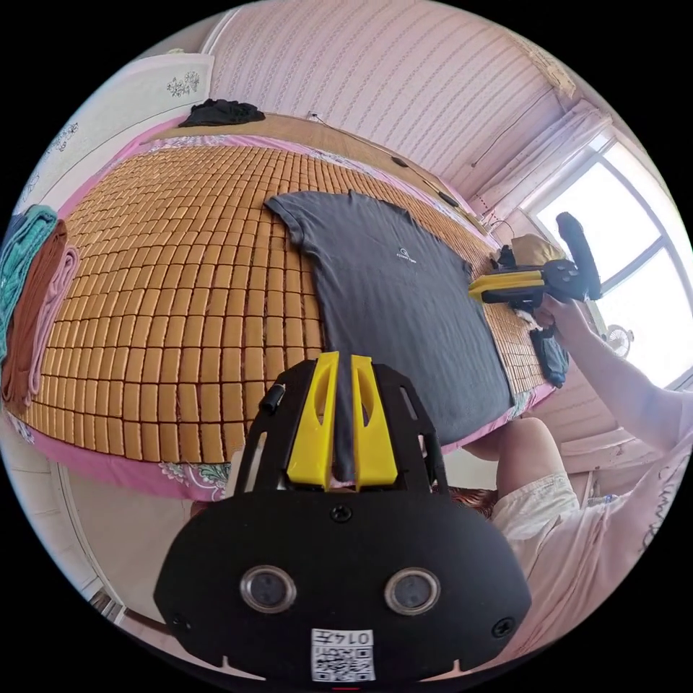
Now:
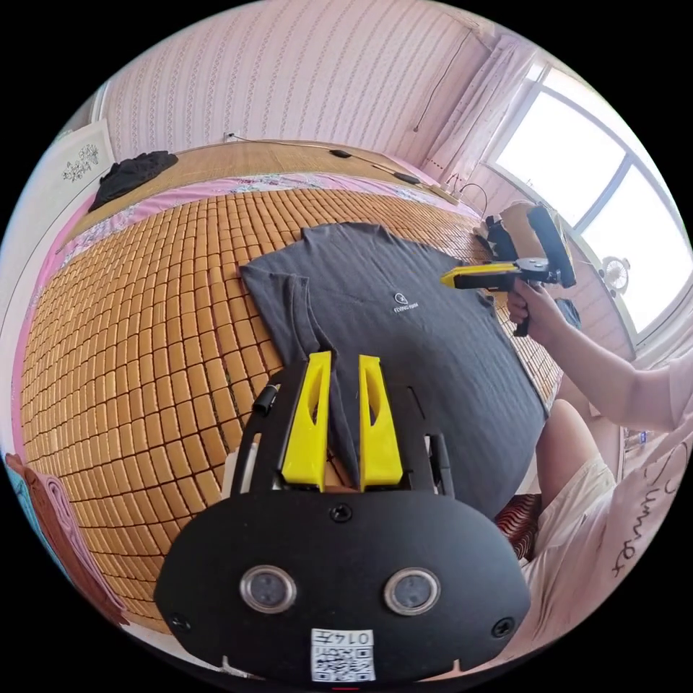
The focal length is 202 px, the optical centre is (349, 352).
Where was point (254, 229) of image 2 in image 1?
[316, 179]
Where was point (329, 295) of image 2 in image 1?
[354, 227]
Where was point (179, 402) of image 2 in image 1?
[230, 232]
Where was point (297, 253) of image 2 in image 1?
[341, 200]
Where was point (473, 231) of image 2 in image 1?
[489, 255]
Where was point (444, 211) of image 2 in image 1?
[469, 233]
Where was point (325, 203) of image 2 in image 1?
[372, 186]
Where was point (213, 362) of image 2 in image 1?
[264, 224]
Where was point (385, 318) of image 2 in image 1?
[388, 256]
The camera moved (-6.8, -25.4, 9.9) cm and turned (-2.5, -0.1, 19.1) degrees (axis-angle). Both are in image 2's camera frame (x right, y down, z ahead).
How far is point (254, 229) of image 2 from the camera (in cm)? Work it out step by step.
In image 1: (316, 179)
Lens distortion: too large to triangulate
Depth ≈ 46.0 cm
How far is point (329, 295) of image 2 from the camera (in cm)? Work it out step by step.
In image 1: (354, 227)
Lens distortion: too large to triangulate
Depth ≈ 41.5 cm
